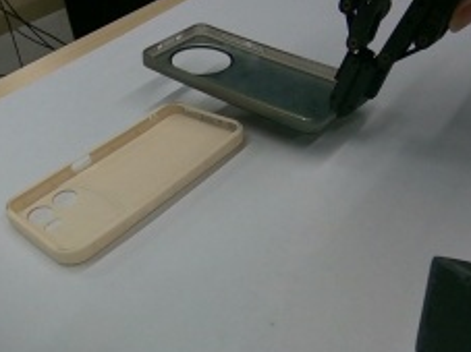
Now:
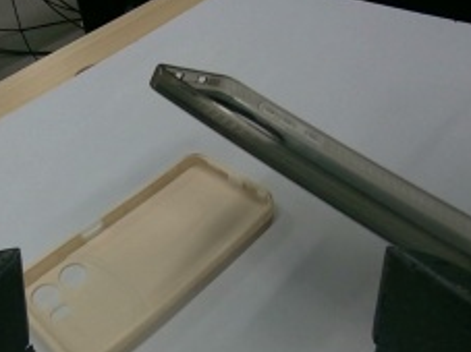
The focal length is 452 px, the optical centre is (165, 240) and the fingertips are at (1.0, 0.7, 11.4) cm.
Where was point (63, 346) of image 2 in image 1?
[55, 245]
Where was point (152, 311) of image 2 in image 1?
[135, 212]
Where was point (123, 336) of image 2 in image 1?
[108, 231]
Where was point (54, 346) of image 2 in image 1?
[47, 243]
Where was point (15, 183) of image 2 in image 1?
[12, 139]
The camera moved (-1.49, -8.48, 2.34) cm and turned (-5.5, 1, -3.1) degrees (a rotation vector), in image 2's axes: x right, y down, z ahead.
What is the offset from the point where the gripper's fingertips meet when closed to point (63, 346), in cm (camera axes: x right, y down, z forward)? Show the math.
In image 1: (55, 245)
Lens distortion: small
Without the rotation = (55, 245) rotated by (5.5, -1, 3.1) degrees = (47, 195)
Disparity in y = 195 − 346 = -151 px
Pixels from centre = 195 − 240 = -45 px
Depth = (focal length × move down − pixels from centre × move ahead) ÷ disparity = (452 × (-8.48) − (-45) × 2.34) ÷ (-151) = (-3832.96 − (-105.3)) ÷ (-151) = -3727.66 ÷ (-151) = 24.7 cm
Right of the camera = (x − centre x) × depth ÷ focal length = (63 − 165) × 24.7 ÷ 452 = -5.6 cm
Down from the camera = (y − centre y) × depth ÷ focal length = (346 − 240) × 24.7 ÷ 452 = 5.8 cm
Offset = (right, down, depth) − fingertips = (-5.6, 5.8, 24.7) − (1.0, 0.7, 11.4) = (-6.6, 5.1, 13.3) cm
Between the fingers? no
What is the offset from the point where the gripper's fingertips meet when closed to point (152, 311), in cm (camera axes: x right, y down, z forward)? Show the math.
In image 1: (135, 212)
Lens distortion: small
Without the rotation = (135, 212) rotated by (5.5, -1, 3.1) degrees = (129, 166)
Disparity in y = 166 − 311 = -145 px
Pixels from centre = 166 − 240 = -74 px
Depth = (focal length × move down − pixels from centre × move ahead) ÷ disparity = (452 × (-8.48) − (-74) × 2.34) ÷ (-145) = (-3832.96 − (-173.16)) ÷ (-145) = -3659.8 ÷ (-145) = 25.2 cm
Right of the camera = (x − centre x) × depth ÷ focal length = (152 − 165) × 25.2 ÷ 452 = -0.7 cm
Down from the camera = (y − centre y) × depth ÷ focal length = (311 − 240) × 25.2 ÷ 452 = 4.0 cm
Offset = (right, down, depth) − fingertips = (-0.7, 4.0, 25.2) − (1.0, 0.7, 11.4) = (-1.7, 3.3, 13.8) cm
Between the fingers? no
